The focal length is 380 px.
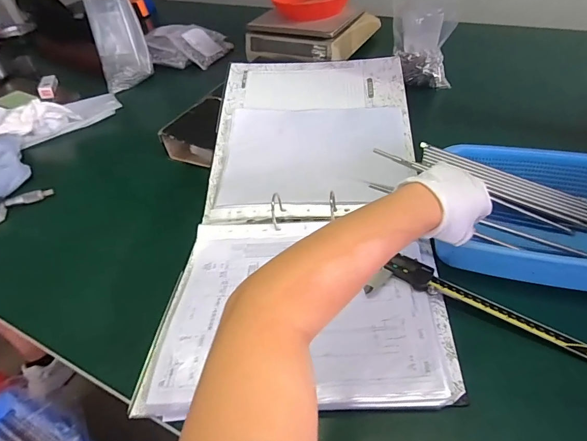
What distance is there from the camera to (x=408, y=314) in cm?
42.7

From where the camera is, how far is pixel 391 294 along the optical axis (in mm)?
450

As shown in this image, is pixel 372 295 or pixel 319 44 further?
pixel 319 44

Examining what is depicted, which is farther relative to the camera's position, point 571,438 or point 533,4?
point 533,4

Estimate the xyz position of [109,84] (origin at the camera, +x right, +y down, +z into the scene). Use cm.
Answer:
(-46.3, -35.1, 101.8)

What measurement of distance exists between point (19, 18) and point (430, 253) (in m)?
1.653

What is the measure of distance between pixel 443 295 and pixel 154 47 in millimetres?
1008

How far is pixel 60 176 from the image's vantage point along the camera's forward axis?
80.5cm

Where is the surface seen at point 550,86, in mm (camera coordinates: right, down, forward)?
(718, -373, 956)

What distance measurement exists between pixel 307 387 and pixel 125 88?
1.005m

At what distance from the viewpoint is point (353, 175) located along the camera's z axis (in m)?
0.595

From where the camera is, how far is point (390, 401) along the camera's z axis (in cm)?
37.7

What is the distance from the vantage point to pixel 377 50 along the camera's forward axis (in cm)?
112.6

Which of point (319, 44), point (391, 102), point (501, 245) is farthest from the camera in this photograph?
point (319, 44)

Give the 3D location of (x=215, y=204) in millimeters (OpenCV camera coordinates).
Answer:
(-117, -26, 612)

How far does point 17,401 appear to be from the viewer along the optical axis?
3.468 ft

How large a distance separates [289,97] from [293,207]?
0.265 metres

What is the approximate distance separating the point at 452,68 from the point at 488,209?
1.050m

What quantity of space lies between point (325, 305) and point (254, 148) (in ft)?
1.425

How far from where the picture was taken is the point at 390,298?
17.59 inches

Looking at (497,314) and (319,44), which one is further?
(319,44)

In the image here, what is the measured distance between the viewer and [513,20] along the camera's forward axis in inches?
43.27

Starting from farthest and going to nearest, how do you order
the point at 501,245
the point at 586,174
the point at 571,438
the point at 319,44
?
the point at 319,44, the point at 586,174, the point at 501,245, the point at 571,438
